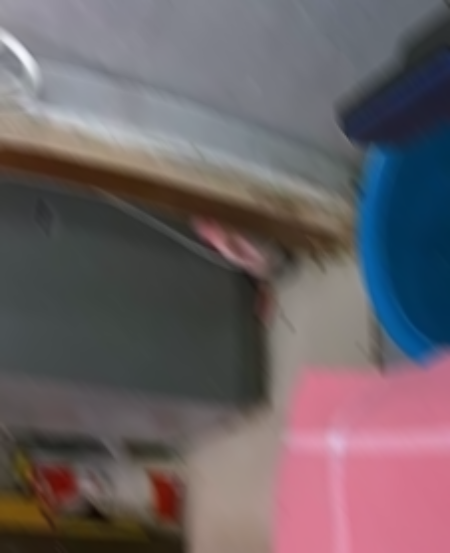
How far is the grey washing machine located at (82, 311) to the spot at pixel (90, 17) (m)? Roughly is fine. 0.62 m
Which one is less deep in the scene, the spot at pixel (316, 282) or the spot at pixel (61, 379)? the spot at pixel (61, 379)
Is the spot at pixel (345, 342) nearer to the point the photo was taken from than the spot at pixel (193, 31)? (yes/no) no
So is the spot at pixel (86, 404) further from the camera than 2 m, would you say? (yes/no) no
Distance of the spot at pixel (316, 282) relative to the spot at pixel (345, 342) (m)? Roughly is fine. 0.18 m
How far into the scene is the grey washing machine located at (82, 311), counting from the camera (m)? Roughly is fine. 1.10 m
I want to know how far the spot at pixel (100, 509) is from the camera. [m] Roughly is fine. 1.44 m
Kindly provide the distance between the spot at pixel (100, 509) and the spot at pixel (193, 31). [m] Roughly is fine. 1.32 m
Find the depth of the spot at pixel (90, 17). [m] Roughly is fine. 0.74 m
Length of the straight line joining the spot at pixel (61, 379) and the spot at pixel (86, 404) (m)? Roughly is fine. 0.14 m
